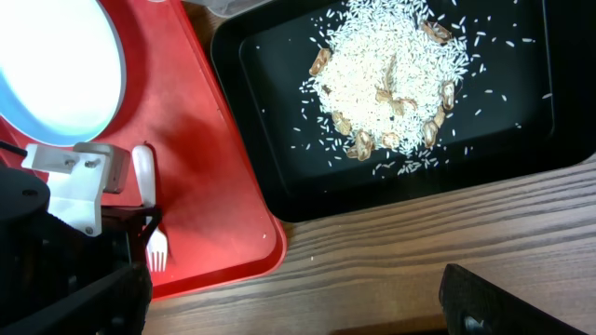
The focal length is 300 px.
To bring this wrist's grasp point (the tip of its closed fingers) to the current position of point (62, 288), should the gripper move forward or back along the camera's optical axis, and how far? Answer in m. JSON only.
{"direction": "forward", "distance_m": 0.108}

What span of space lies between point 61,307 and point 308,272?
30.4 centimetres

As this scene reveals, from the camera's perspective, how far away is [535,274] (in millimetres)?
296

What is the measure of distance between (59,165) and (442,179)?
32.4 centimetres

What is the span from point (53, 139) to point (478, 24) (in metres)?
0.44

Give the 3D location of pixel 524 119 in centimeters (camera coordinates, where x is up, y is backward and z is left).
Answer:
(4.0, -25.5, -19.6)

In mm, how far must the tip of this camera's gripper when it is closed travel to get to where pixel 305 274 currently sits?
269

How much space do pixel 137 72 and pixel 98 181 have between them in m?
0.14

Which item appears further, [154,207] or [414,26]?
[154,207]

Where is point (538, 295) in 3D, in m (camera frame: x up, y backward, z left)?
(-0.130, -0.303, -0.246)

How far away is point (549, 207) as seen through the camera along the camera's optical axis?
27.4cm

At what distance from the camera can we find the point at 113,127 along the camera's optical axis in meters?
0.34

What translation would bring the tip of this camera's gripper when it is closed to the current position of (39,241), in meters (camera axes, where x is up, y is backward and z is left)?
(-0.009, -0.082, 0.151)

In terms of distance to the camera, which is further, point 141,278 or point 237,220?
point 237,220

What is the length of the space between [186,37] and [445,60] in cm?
23.6

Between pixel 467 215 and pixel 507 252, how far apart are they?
0.06 m

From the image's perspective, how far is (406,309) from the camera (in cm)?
33.7

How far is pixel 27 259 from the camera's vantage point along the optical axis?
0.17 m

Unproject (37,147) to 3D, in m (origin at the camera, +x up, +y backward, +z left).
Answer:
(0.015, -0.231, 0.199)

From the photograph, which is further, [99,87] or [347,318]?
[347,318]

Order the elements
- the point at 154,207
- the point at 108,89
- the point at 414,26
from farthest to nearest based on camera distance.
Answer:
1. the point at 154,207
2. the point at 108,89
3. the point at 414,26

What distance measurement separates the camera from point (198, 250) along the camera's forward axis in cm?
36.7

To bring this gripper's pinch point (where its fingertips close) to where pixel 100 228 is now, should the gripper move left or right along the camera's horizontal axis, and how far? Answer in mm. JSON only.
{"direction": "left", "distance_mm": 152}

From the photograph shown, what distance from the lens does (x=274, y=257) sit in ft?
1.13

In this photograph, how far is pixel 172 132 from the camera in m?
0.32

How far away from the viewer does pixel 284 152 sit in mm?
306

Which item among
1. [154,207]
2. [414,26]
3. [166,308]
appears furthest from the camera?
[166,308]
